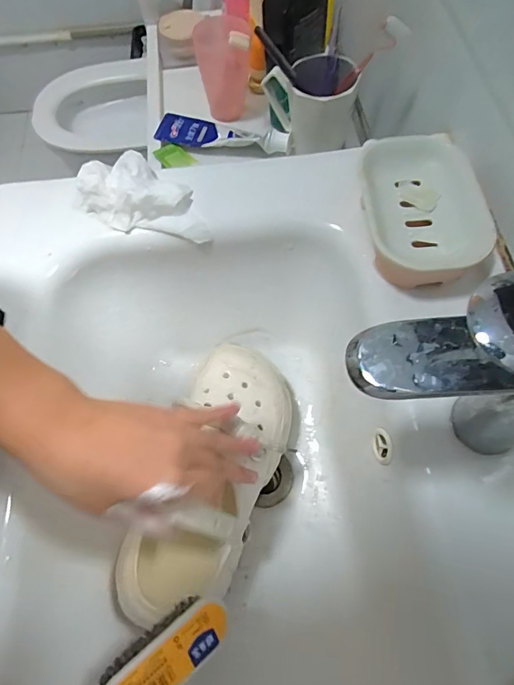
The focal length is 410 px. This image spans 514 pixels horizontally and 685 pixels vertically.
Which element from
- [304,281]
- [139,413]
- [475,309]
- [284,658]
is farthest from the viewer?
[304,281]

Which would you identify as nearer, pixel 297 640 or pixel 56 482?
pixel 56 482

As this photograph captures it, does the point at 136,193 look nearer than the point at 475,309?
No

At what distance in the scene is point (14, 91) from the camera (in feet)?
5.030

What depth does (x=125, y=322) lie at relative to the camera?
0.443 meters

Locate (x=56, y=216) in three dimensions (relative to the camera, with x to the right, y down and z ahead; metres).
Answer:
(-0.203, -0.127, 0.415)

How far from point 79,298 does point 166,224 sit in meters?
0.118

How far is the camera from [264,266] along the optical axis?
443 mm

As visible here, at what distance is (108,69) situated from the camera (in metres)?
1.222

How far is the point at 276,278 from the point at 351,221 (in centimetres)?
9.9

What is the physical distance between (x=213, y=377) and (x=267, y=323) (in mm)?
114

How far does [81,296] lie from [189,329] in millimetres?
118

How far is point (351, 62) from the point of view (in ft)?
1.655

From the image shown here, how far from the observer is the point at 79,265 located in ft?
1.343

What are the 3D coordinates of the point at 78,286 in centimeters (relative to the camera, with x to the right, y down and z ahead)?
(-18.1, -5.7, 41.6)

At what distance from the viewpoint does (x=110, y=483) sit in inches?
9.13

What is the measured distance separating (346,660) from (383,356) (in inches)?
10.33

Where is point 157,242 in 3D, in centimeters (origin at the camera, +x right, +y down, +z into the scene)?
(-10.1, -10.2, 41.6)

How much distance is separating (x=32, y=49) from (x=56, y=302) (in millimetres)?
1592

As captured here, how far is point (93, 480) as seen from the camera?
23.0 cm

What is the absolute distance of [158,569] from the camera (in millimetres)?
337

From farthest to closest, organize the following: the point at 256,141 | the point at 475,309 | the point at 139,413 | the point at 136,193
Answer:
the point at 256,141 → the point at 136,193 → the point at 139,413 → the point at 475,309
